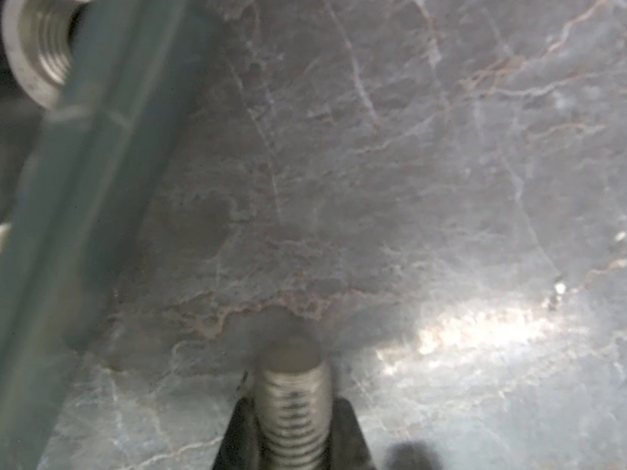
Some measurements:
Point <488, 189> appears at a camera distance of 0.09 metres.
The distance from the camera to point <349, 114> is 0.08 metres.
The nearer to the camera, of point <24, 44> and point <411, 202>, is point <24, 44>.
The distance from point <349, 114> to point <402, 395> is 0.06 metres.
Point <440, 274> lies at a distance from point <488, 189> of about 0.02 metres.
Point <440, 274> is at a depth of 0.10 metres.
The estimated depth of point <402, 395> from the camera is 0.11 metres.
